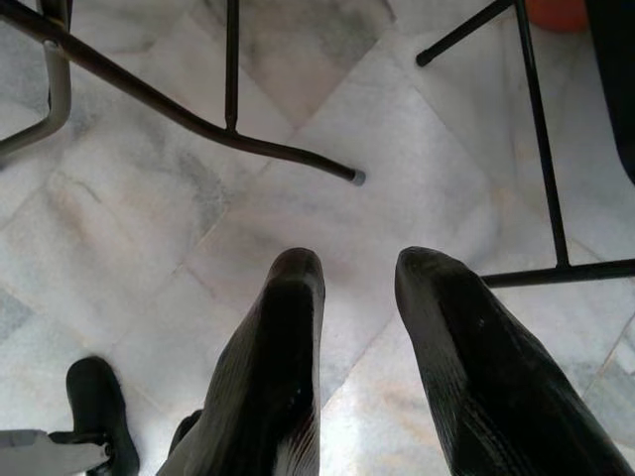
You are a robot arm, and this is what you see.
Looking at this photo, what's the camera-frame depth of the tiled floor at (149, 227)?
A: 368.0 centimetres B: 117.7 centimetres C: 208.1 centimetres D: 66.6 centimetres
D
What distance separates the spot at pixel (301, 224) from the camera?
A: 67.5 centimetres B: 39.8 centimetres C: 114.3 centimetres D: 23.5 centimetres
A
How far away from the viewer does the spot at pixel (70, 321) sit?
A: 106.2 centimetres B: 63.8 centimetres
B
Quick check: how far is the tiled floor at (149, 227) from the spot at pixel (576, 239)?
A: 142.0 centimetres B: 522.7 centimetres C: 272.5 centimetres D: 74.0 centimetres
D
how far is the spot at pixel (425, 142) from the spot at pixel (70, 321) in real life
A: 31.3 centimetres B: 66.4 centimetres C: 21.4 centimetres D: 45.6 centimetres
B
